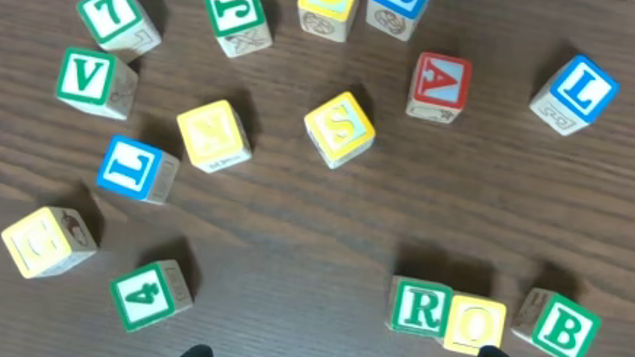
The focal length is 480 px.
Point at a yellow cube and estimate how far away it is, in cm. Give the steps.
Location: (208, 124)
Endpoints: (202, 106), (225, 168)
Span in the image = sqrt((225 - 202)^2 + (168 - 106)^2) = 66 px
Physical span ≈ 3.7 cm
Depth = focal length * physical span / span in the image = 480 * 3.7 / 66 = 26.9 cm
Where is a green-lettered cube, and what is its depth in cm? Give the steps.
Location: (150, 292)
Endpoints: (140, 268), (161, 319)
Span in the image = sqrt((161 - 140)^2 + (319 - 268)^2) = 55 px
Physical span ≈ 3.0 cm
Depth = focal length * physical span / span in the image = 480 * 3.0 / 55 = 26.2 cm
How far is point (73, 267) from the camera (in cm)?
28.6
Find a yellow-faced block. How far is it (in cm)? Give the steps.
Location: (476, 314)
Endpoints: (470, 353), (481, 297)
Span in the image = sqrt((481 - 470)^2 + (353 - 297)^2) = 57 px
Physical span ≈ 3.0 cm
Depth = focal length * physical span / span in the image = 480 * 3.0 / 57 = 25.3 cm
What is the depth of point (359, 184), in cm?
29.0
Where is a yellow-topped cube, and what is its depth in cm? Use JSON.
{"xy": [50, 242], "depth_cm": 25.7}
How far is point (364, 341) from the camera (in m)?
0.282
